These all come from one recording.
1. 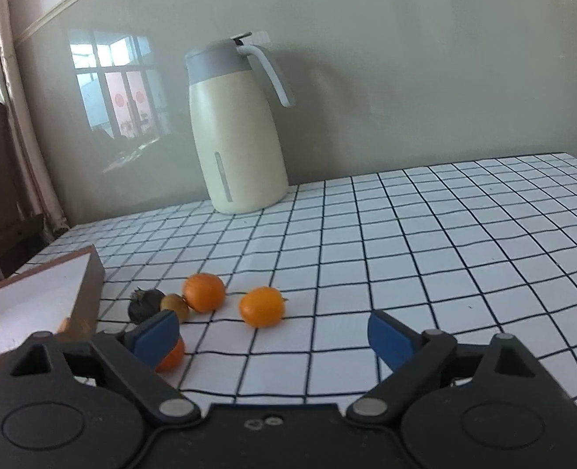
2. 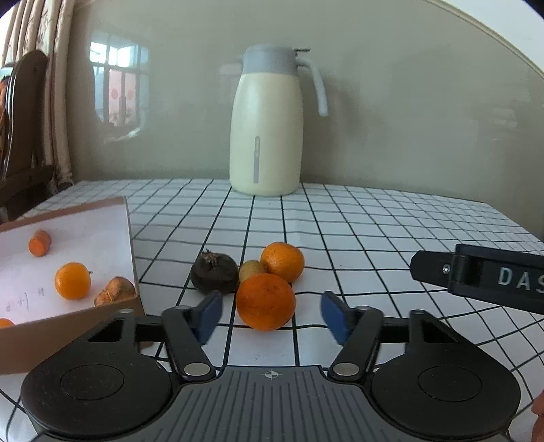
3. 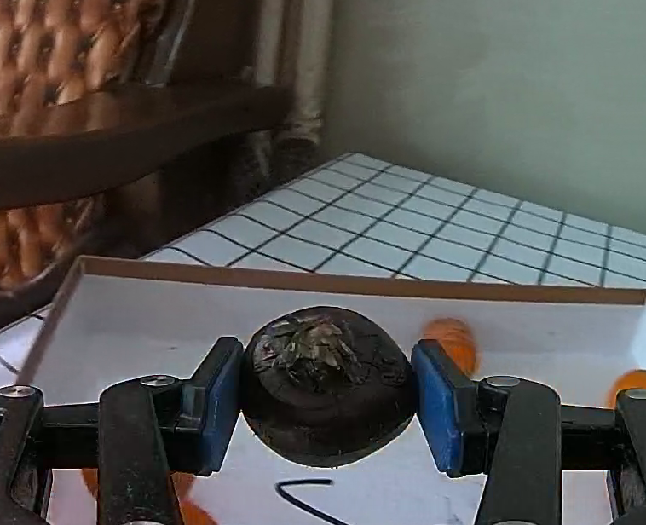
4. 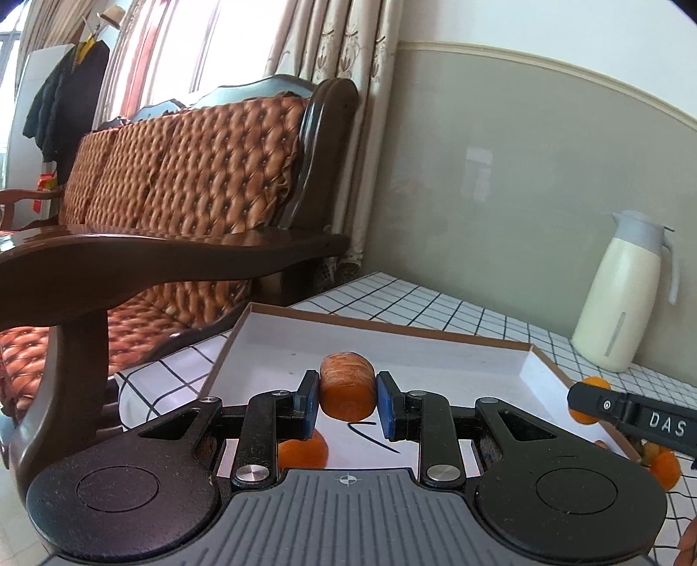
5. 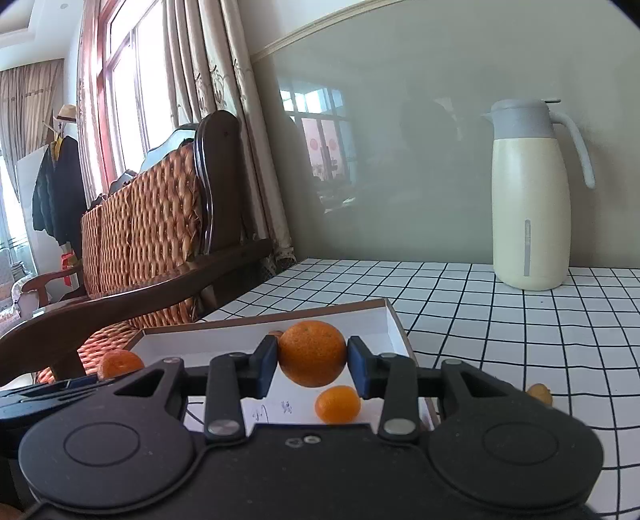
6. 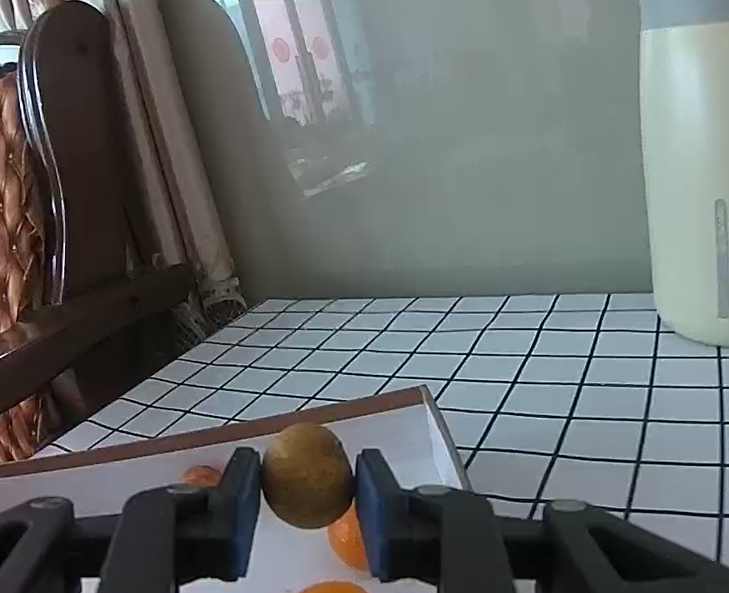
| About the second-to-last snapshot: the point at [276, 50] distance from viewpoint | 58.8 centimeters |
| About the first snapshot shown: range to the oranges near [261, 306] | 24.7 centimeters |
